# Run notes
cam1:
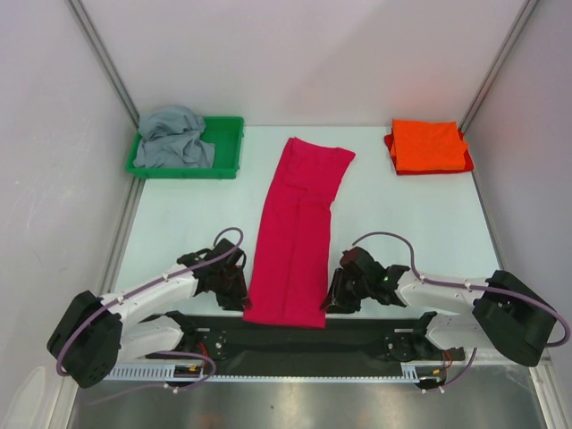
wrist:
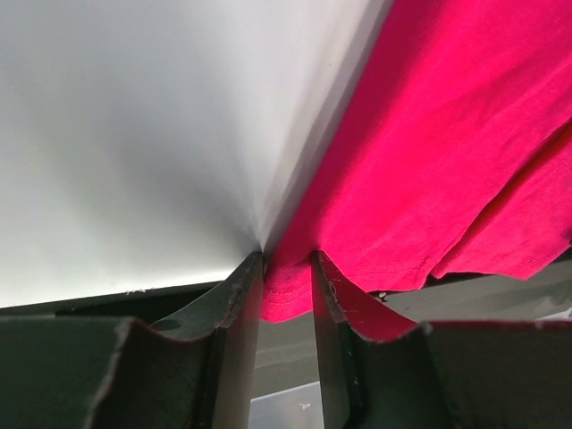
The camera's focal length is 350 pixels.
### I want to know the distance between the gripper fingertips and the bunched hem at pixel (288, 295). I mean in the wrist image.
0.9 inches

